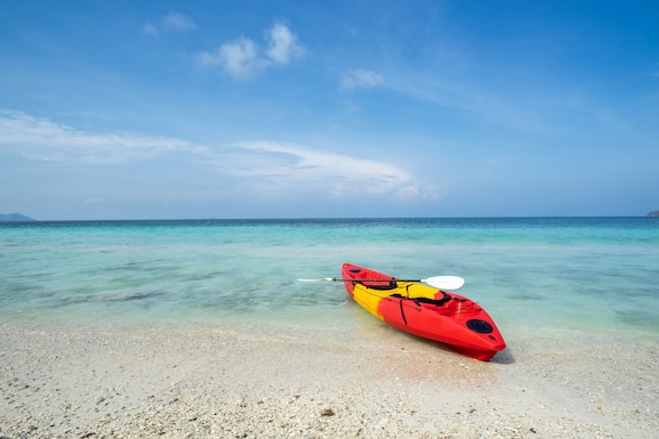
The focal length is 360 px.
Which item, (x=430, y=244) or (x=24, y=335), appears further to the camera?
(x=430, y=244)

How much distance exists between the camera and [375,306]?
7.62 meters

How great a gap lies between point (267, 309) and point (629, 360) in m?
6.61

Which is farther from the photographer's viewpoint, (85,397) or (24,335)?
(24,335)

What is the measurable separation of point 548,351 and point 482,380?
189cm

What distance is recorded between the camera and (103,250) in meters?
21.8

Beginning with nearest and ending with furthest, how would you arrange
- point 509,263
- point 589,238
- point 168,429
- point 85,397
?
1. point 168,429
2. point 85,397
3. point 509,263
4. point 589,238

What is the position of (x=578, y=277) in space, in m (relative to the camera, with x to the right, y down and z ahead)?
(8.68, 2.05, 12.85)

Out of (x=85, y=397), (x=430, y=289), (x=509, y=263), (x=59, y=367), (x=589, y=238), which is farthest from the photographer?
(x=589, y=238)

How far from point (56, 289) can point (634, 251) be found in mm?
27205

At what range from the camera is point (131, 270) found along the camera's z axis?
46.0 feet

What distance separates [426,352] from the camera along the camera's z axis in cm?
583

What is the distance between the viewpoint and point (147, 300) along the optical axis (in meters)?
9.17

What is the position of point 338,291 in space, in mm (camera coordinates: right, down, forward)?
(262, 2066, 10375)

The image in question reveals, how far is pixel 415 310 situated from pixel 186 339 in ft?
13.2

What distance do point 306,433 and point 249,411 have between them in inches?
30.2

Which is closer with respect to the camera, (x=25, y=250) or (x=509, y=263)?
(x=509, y=263)

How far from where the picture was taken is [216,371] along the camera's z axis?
490 cm

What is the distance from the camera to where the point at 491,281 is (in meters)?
12.2

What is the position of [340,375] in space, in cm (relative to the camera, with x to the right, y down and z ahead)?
(15, 209, 482)

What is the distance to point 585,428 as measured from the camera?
365cm

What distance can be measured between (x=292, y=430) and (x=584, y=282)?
1216cm

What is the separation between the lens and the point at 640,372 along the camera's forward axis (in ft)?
16.7
